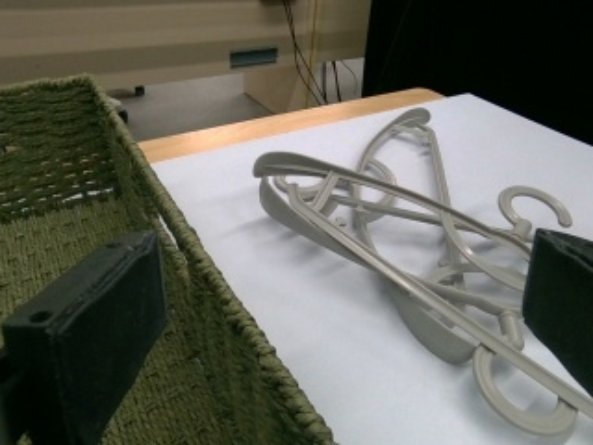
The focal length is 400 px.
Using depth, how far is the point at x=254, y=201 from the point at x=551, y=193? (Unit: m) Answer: Roughly 0.347 m
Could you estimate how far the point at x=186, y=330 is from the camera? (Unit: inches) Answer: Roughly 10.6 in
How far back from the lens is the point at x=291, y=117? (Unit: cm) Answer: Roughly 61.7 cm
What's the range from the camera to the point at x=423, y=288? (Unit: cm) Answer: Roughly 29.8 cm
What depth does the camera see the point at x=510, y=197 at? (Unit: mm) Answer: Roughly 400 mm
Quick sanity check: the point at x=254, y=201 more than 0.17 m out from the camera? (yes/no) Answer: Yes
